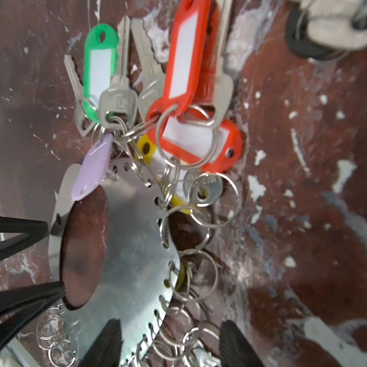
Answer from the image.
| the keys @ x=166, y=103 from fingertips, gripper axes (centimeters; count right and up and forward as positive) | [0.1, 7.5, 5.1] |
